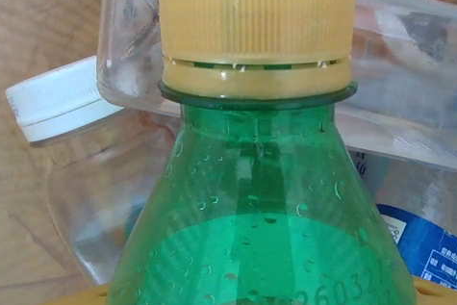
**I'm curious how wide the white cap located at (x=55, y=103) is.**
Roughly 1.8 centimeters.

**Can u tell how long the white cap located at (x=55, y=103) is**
I'd guess 2.5 centimeters.

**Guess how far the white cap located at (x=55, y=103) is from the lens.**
I'd say 11.0 centimeters.

